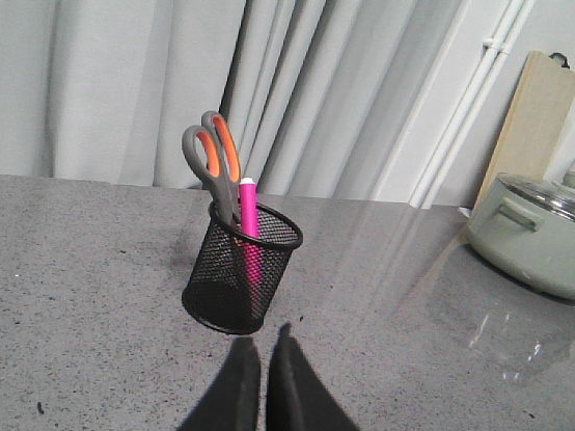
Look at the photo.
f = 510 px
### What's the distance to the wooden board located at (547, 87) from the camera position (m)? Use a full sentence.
The z-distance from the camera to the wooden board located at (547, 87) is 1.197 m.

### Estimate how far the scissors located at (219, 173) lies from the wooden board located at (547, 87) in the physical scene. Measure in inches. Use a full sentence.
The scissors located at (219, 173) lies at a distance from the wooden board located at (547, 87) of about 42.1 in.

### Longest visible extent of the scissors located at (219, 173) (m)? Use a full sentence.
The maximum extent of the scissors located at (219, 173) is roughly 0.086 m.

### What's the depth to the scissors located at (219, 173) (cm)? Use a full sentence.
The estimated depth of the scissors located at (219, 173) from the camera is 42.9 cm.

